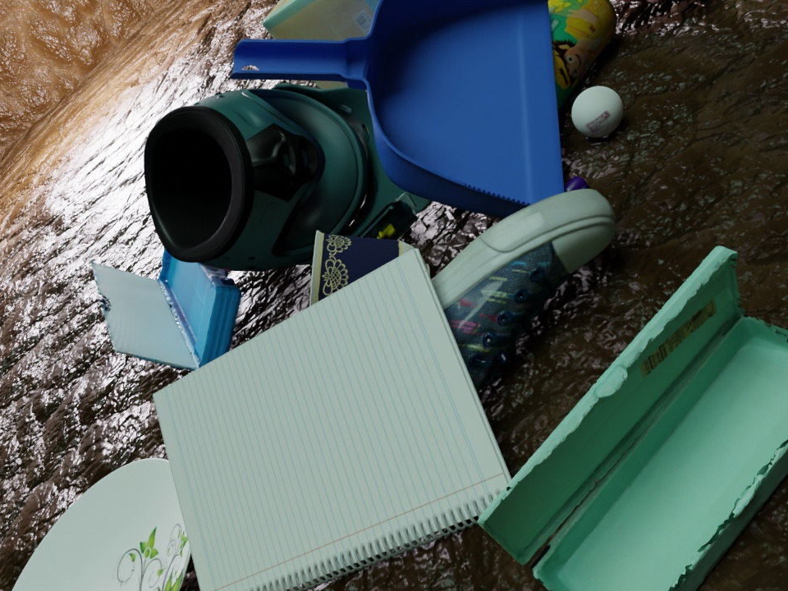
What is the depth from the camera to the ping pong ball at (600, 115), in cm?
61.1
